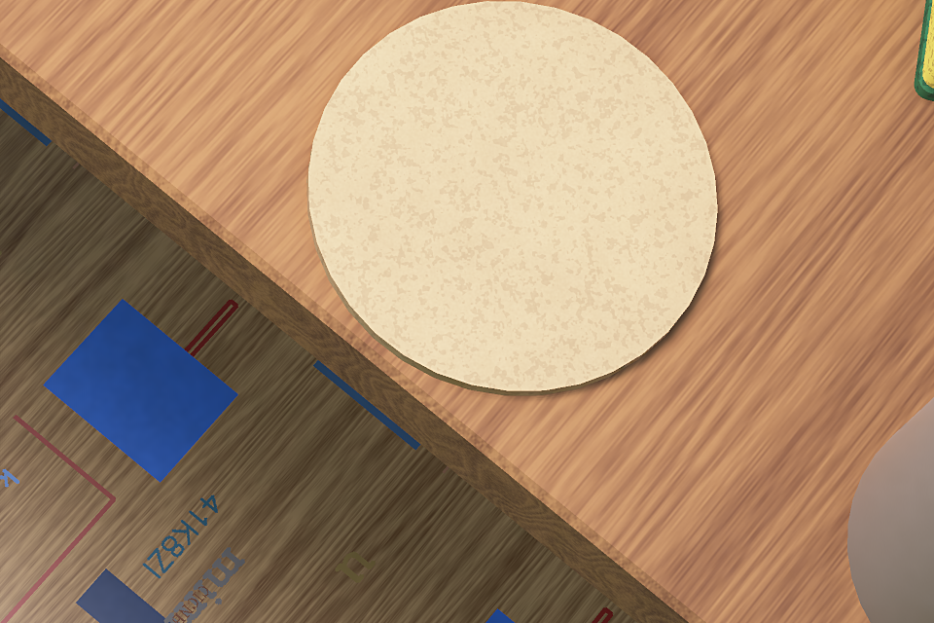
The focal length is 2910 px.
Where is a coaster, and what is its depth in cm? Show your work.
Location: (511, 198)
Edges: (329, 100), (693, 296)
Apparent span = √((693 − 329)² + (296 − 100)²) = 413 px
Actual span ≈ 9.6 cm
Distance from the camera = focal length × actual span / apparent span = 2910 × 9.6 / 413 = 67.6 cm
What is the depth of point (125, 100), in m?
0.67
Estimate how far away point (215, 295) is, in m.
1.42
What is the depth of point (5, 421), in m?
1.38
